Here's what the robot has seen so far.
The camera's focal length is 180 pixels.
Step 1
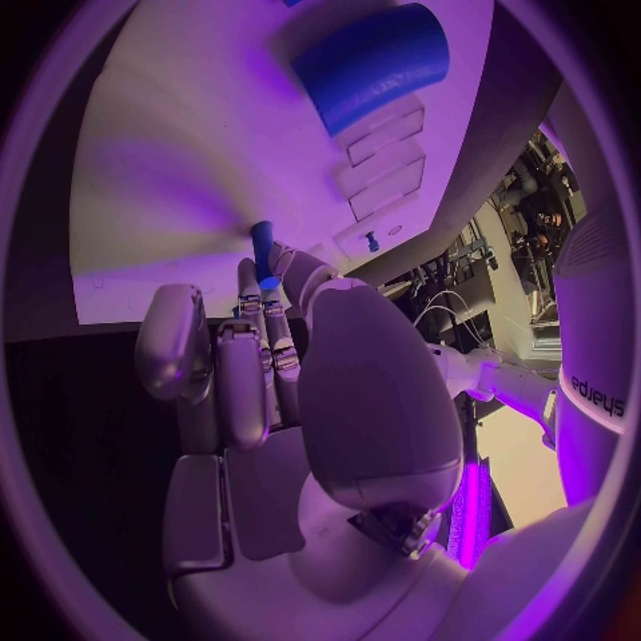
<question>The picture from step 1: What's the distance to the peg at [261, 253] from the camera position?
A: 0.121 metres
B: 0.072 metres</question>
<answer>A</answer>
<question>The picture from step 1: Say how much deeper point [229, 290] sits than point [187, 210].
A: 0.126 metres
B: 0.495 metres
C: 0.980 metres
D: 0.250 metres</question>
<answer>A</answer>
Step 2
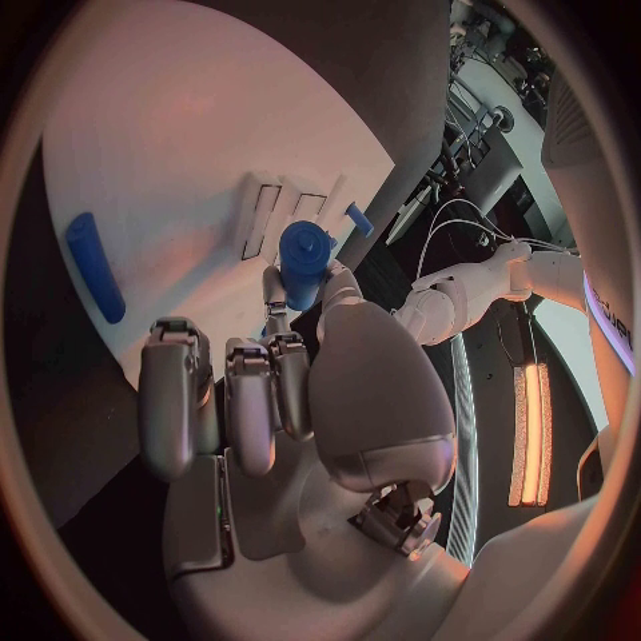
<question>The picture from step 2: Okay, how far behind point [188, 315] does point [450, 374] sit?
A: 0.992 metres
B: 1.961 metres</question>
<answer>B</answer>
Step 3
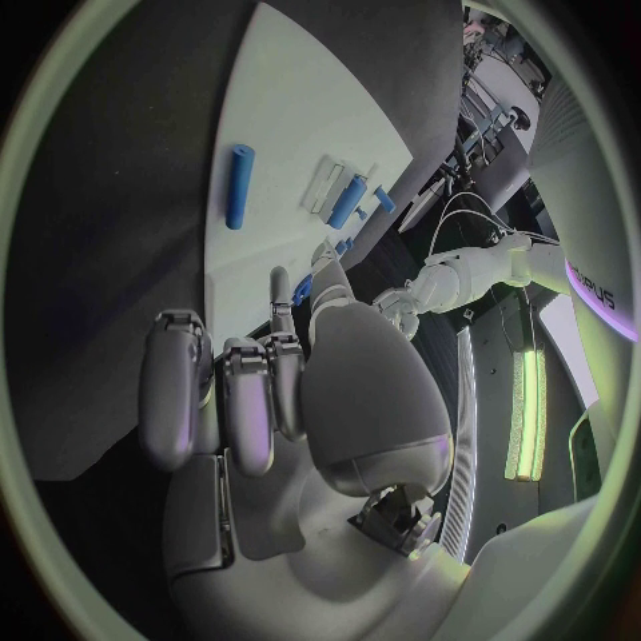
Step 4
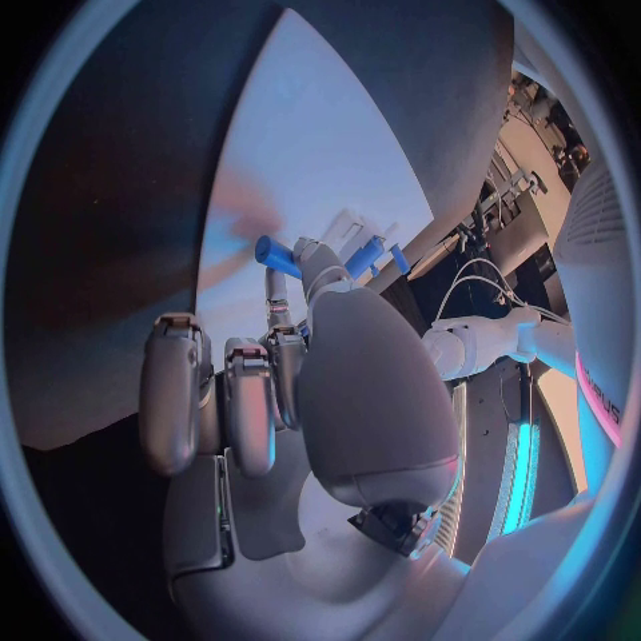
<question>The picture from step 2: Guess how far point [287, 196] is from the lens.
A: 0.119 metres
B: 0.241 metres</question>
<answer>A</answer>
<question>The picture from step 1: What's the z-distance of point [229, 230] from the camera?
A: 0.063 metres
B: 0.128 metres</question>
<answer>B</answer>
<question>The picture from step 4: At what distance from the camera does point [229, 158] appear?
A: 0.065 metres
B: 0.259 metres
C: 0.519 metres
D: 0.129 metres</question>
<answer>A</answer>
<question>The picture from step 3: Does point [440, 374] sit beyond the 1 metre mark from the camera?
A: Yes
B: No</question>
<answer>A</answer>
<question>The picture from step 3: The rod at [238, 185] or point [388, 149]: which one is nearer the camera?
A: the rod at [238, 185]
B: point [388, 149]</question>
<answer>A</answer>
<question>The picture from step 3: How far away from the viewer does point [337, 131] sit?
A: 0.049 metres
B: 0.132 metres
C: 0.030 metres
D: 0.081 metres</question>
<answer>B</answer>
